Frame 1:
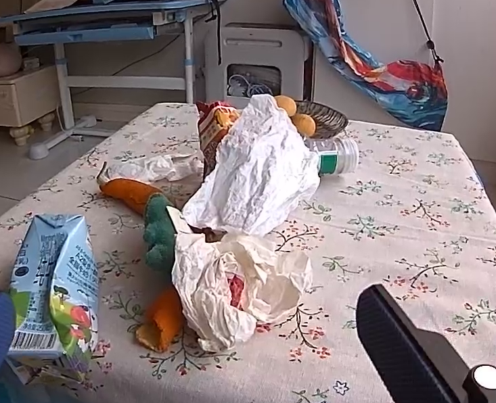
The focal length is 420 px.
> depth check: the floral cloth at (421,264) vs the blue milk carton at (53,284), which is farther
floral cloth
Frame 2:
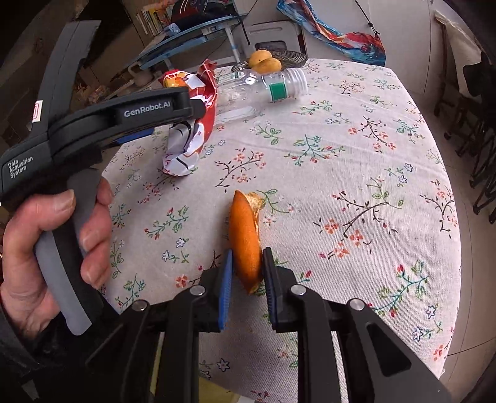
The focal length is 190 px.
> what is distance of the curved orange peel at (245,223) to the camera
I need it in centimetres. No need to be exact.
12
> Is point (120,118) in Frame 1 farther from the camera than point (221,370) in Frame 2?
Yep.
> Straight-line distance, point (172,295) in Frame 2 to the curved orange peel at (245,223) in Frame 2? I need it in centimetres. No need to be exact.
8
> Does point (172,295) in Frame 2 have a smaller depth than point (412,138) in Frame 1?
Yep.
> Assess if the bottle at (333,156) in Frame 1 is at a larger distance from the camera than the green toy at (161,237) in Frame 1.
Yep.
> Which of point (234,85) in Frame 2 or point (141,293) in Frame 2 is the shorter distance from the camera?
point (141,293) in Frame 2
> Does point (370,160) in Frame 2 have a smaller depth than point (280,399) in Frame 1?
Yep.
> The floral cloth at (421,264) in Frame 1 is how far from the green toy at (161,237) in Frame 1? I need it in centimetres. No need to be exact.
21
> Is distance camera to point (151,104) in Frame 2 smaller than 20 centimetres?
Yep.
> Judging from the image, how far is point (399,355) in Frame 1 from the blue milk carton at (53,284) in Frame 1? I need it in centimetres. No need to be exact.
22
